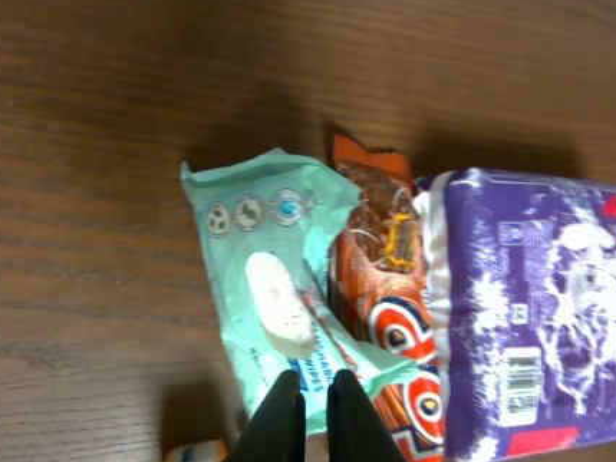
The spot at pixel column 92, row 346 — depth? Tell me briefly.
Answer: About 18.9 cm from the camera.
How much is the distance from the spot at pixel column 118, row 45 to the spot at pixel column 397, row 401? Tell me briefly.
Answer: Close to 19.4 cm.
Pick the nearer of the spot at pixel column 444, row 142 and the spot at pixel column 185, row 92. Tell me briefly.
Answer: The spot at pixel column 185, row 92.
